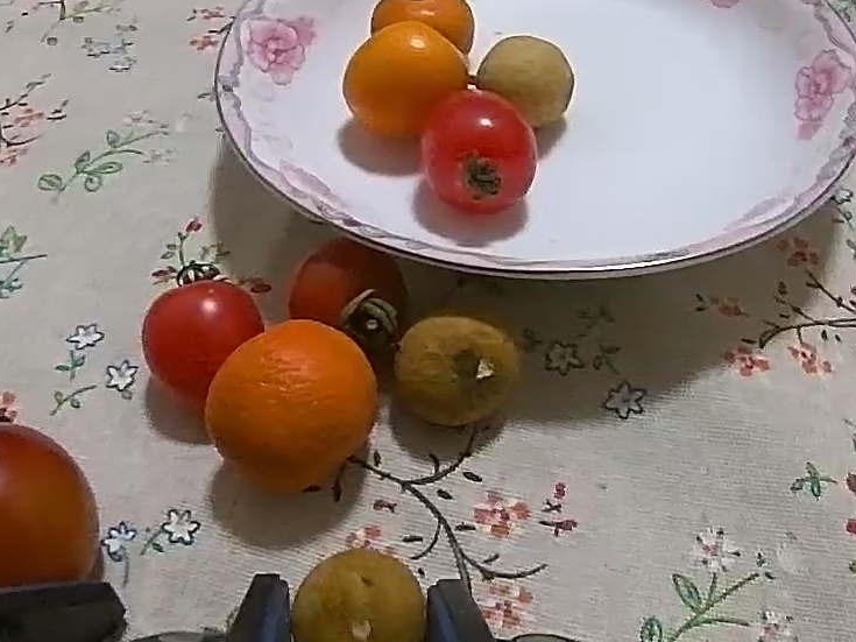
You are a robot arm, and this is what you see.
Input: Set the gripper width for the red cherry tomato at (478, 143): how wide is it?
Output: 2.8 cm
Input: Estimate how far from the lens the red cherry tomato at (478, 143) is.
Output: 20.0 cm
